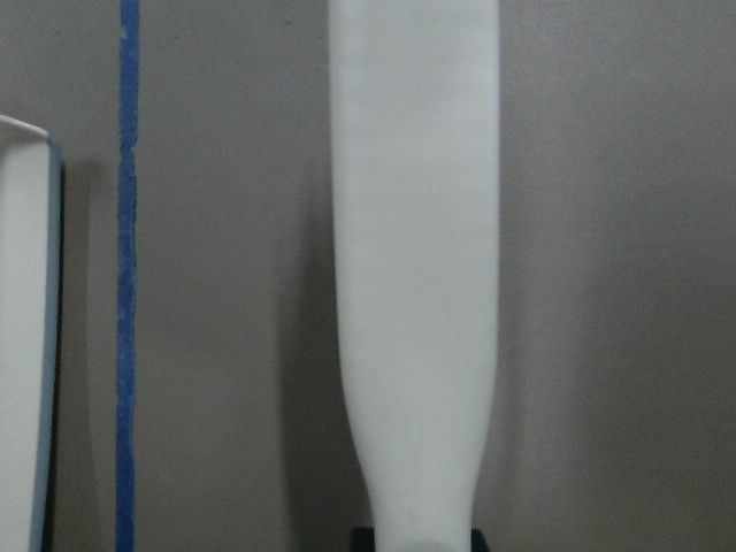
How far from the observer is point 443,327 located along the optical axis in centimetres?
12.3

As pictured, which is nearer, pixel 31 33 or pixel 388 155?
pixel 388 155

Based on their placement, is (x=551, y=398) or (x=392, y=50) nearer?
(x=392, y=50)

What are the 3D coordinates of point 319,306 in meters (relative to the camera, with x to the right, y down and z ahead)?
(-0.025, 0.016, 0.262)

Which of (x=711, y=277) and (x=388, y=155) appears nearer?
(x=388, y=155)

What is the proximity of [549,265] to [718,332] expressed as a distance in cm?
8.6

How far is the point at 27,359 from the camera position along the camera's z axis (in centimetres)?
26.7

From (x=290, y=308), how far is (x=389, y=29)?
166 mm

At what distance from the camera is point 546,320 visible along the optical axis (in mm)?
256

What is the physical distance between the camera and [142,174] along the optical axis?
0.267 metres

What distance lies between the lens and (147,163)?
0.875 feet

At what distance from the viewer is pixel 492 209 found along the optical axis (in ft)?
0.410

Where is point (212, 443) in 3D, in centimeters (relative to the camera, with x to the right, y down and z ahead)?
(-7.8, 8.4, 26.4)

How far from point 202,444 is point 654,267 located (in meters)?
0.236

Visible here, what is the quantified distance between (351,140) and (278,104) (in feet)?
0.510

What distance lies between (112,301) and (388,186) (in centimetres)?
20.0

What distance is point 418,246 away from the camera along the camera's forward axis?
12.2 centimetres

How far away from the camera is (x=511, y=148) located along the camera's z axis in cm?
25.7

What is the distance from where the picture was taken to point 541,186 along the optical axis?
0.841 feet

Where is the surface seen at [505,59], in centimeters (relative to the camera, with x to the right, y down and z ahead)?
(6.6, -10.4, 25.8)

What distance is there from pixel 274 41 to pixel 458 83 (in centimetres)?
17.3
